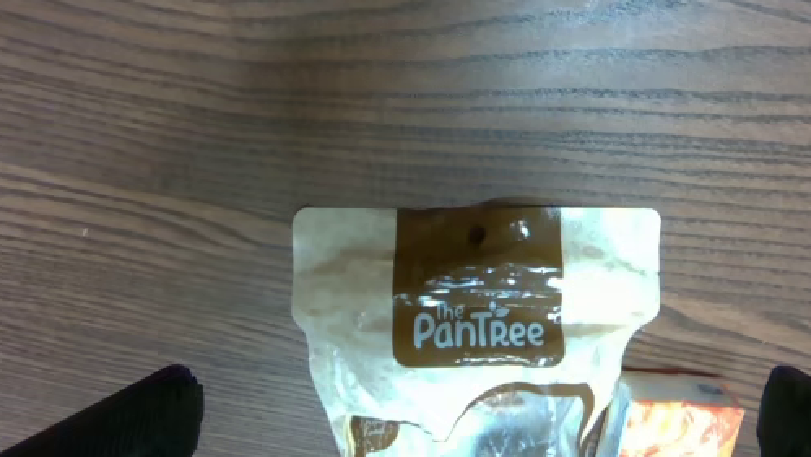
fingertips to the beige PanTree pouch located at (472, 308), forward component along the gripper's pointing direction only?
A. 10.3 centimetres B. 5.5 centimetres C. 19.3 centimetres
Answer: A. 10.3 centimetres
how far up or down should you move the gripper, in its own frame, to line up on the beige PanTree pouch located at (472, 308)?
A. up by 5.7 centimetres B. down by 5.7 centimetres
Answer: B. down by 5.7 centimetres
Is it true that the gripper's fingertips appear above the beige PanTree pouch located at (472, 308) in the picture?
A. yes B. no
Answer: B. no
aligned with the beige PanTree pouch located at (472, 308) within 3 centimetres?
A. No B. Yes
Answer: A. No
